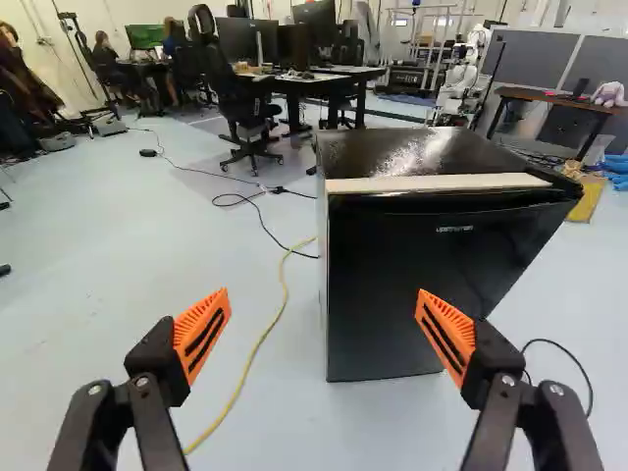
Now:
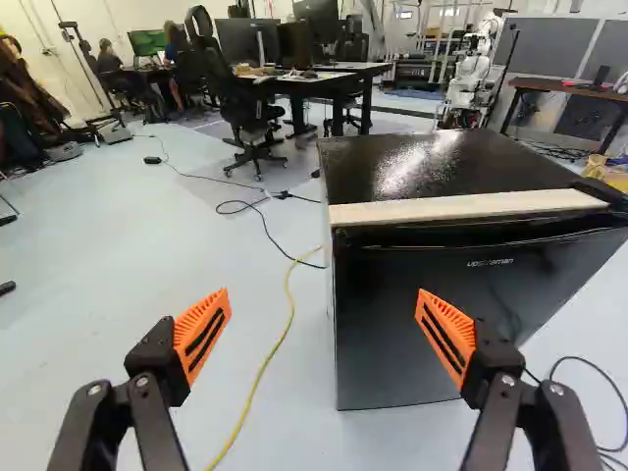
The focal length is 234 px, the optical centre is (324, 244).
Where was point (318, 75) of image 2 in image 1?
[315, 76]
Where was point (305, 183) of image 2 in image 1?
[300, 179]
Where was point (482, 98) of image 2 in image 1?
[469, 105]
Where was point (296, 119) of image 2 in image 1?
[292, 118]
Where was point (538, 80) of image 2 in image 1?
[522, 90]
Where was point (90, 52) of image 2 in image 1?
[86, 44]
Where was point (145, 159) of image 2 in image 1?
[141, 152]
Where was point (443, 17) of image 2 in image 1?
[435, 26]
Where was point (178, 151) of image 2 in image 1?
[173, 145]
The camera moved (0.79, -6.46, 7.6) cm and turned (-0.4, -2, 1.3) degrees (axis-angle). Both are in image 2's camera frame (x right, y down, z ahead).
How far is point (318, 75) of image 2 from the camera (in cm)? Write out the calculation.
Match in image 1: (315, 76)
Lens distortion: small
Corrected for the turn = (315, 76) rotated by (0.4, 2, -1.3) degrees = (319, 74)
Shift in x = 319 - 318 = 1 px, too small to triangulate
Depth by eye ~ 163.8 cm
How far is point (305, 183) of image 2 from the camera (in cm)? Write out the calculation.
Match in image 1: (300, 179)
Lens distortion: small
Corrected for the turn = (300, 179) rotated by (0.4, 2, -1.3) degrees = (307, 178)
Shift in y = 178 - 183 = -5 px, too small to triangulate
Depth by eye ~ 213.6 cm
